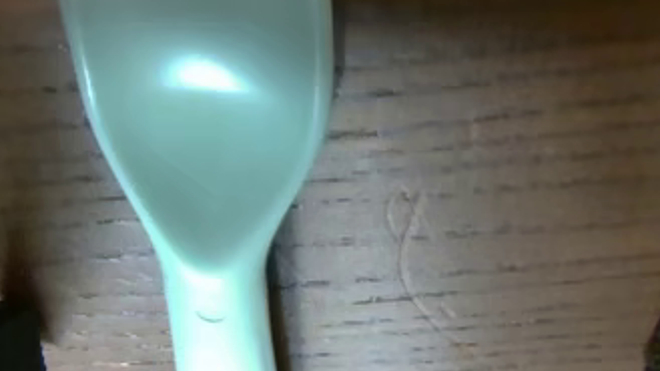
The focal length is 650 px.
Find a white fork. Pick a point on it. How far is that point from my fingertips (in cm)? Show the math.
Where the fingertips would meet: pixel (337, 362), depth ≈ 9.5 cm
White fork: pixel (195, 127), depth ≈ 6.8 cm
Ahead = object depth − fingertip depth = 6.8 − 9.5 = -2.7 cm
Right of the fingertips ≈ -1.5 cm
Down from the fingertips ≈ -3.4 cm
Total distance = √(ahead² + right² + down²) = √((-2.7)² + (-1.5)² + (-3.4)²) = 4.6 cm
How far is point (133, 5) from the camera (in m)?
0.06
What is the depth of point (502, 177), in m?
0.08
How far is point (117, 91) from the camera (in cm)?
6.6
